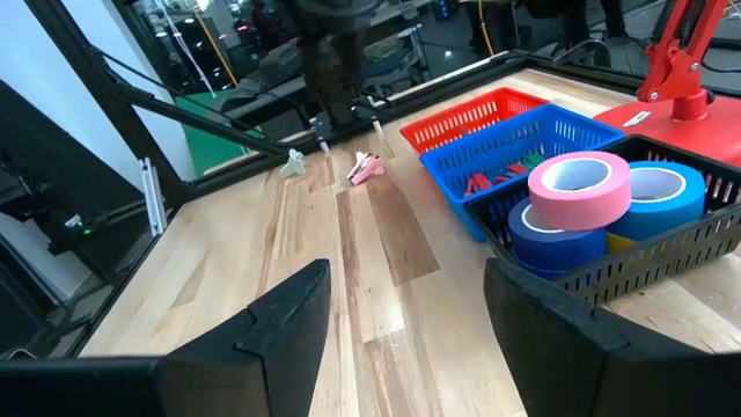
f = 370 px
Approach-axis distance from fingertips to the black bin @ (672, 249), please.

4.0 inches.

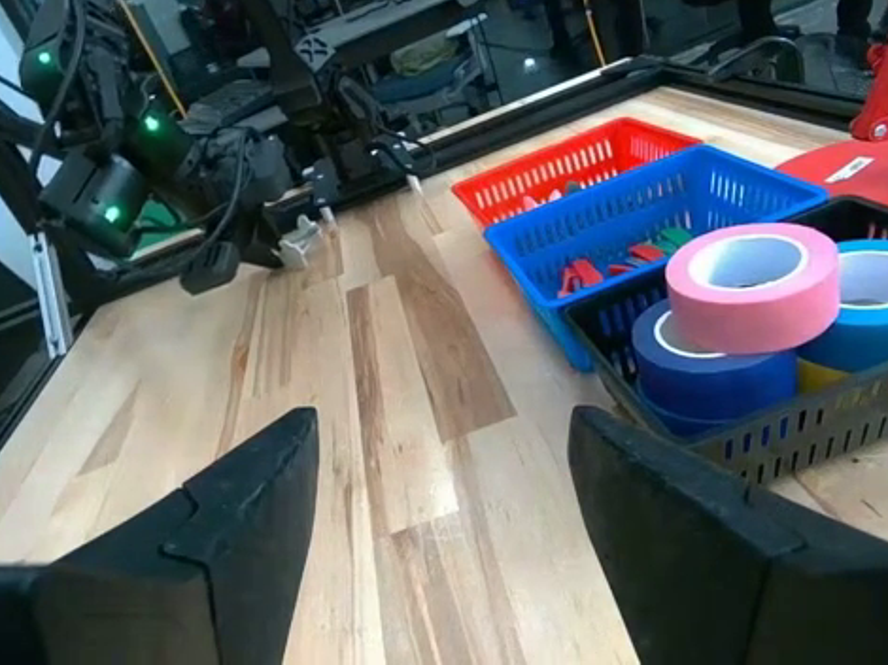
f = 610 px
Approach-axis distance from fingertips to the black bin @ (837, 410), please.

3.8 inches.

